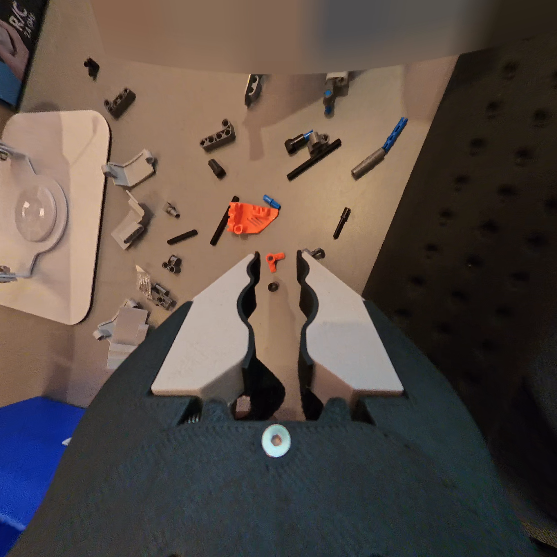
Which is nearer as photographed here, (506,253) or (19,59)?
(506,253)

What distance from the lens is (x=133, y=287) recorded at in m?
0.23

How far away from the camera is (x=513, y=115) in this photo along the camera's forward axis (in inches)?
5.19

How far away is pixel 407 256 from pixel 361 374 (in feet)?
0.36

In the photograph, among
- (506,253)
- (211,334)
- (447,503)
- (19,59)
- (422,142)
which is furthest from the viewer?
(19,59)

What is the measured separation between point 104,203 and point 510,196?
0.33 meters

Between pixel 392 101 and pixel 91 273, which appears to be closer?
pixel 392 101

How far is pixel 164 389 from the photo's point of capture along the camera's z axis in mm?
63

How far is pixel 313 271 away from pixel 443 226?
0.09 m

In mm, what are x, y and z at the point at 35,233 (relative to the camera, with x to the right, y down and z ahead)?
(-263, -49, 253)

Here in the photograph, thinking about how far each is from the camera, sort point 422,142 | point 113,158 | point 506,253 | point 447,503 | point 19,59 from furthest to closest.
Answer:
1. point 19,59
2. point 113,158
3. point 422,142
4. point 506,253
5. point 447,503

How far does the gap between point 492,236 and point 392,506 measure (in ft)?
0.51

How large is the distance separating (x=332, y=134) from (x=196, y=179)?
0.12 meters

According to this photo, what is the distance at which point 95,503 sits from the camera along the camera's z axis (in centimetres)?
4.1

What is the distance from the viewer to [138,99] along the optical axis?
0.23 m

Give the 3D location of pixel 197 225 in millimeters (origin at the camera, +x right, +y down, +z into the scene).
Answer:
(-73, -48, 212)

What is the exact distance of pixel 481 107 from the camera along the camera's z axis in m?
0.14

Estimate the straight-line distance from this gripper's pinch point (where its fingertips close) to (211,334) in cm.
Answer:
8.4

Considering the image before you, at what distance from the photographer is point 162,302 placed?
8.45 inches

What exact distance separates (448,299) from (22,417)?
0.38m

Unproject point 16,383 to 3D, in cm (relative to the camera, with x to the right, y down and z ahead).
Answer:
(-31.5, 12.6, 28.1)

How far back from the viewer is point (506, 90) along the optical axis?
133 mm

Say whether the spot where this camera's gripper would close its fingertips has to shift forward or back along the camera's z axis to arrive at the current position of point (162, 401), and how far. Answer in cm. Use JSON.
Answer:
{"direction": "back", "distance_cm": 9.1}

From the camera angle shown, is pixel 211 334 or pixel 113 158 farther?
pixel 113 158

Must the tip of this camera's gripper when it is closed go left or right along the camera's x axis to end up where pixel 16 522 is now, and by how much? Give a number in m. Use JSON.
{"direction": "left", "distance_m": 0.142}

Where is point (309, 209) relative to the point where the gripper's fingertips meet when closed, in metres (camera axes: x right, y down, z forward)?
(0.025, -0.039, 0.033)

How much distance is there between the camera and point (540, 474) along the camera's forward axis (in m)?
0.20
